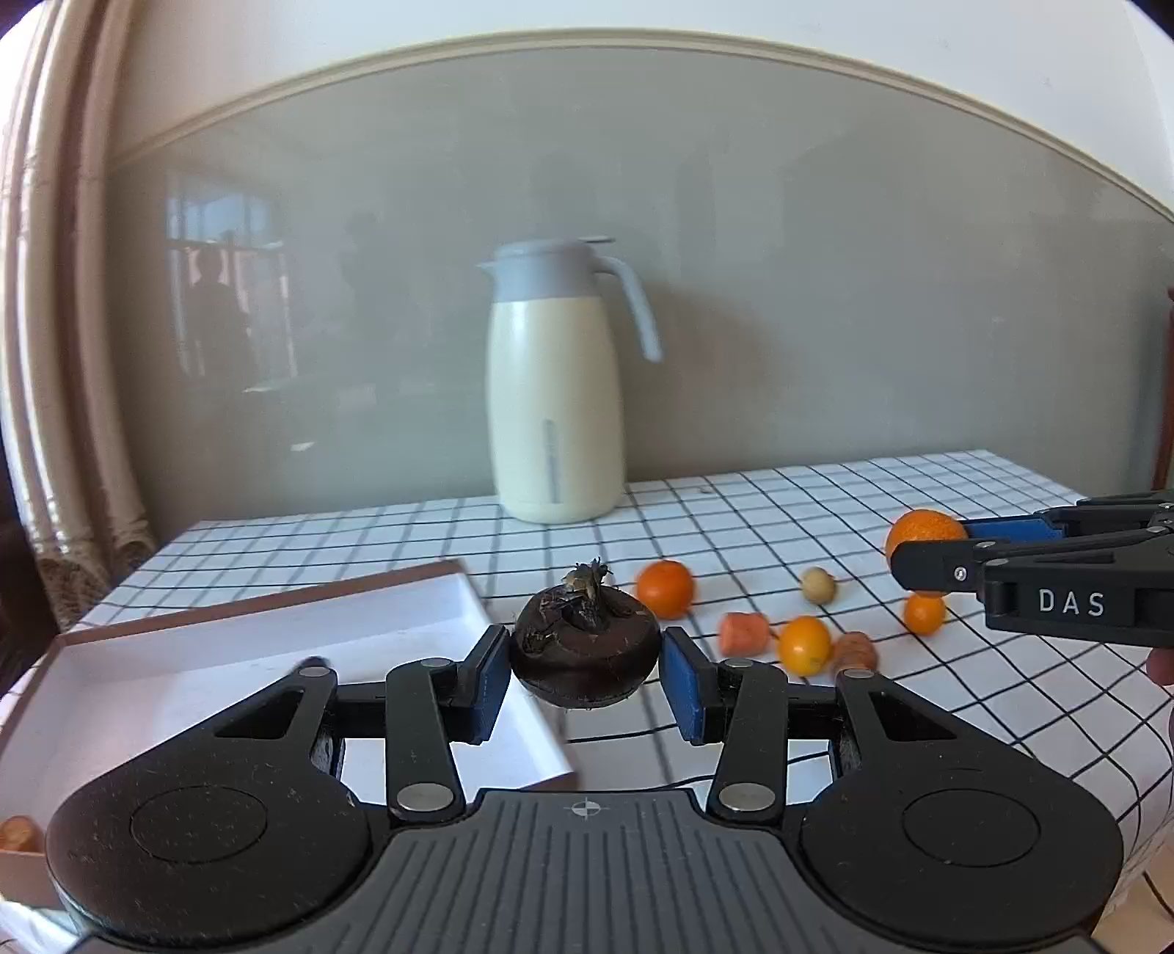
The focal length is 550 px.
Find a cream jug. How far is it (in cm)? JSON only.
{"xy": [558, 390], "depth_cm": 50.0}
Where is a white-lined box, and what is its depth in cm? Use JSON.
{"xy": [220, 654], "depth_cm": 31.6}
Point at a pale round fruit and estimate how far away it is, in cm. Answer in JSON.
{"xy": [819, 585], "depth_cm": 36.3}
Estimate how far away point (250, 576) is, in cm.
46.3
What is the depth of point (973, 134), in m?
0.543
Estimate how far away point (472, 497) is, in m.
0.664
